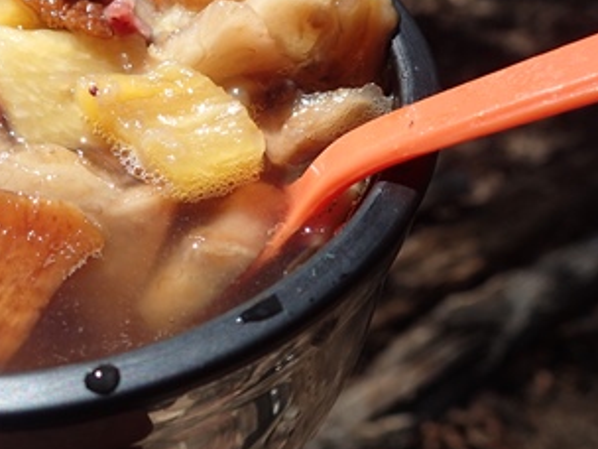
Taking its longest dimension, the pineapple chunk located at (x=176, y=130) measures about 3 cm.
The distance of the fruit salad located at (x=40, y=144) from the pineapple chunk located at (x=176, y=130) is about 2 cm.
